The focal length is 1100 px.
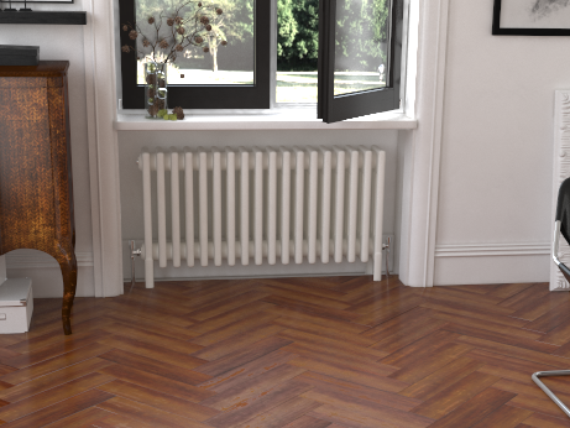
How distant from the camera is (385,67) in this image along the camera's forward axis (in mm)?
5857

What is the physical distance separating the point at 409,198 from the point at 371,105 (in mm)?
540

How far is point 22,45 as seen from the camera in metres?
5.41

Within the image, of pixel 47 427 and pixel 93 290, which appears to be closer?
pixel 47 427

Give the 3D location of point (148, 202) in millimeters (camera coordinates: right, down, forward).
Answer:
(-709, -57, 5780)

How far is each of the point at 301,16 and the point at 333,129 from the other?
10.6ft

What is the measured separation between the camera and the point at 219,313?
546 centimetres

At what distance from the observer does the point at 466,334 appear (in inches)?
204

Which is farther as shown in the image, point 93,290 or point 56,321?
point 93,290

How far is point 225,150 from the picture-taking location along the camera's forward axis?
19.4ft

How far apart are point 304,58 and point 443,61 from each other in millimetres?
3385

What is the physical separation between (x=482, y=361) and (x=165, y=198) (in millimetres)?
1943

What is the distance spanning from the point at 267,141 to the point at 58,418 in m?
2.38

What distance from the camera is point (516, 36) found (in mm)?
5759

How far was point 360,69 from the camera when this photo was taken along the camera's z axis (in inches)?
222

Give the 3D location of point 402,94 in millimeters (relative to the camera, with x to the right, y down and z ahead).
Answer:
(638, -641, 6010)

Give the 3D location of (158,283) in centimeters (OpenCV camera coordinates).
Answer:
(-68, 38, 595)

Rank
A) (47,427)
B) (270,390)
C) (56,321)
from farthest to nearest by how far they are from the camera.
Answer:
(56,321), (270,390), (47,427)

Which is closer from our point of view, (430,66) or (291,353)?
(291,353)

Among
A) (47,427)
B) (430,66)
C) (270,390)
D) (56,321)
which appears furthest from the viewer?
(430,66)

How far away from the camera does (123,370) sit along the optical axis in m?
4.66

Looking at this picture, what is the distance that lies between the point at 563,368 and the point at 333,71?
5.89 ft

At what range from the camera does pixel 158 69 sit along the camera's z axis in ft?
18.3
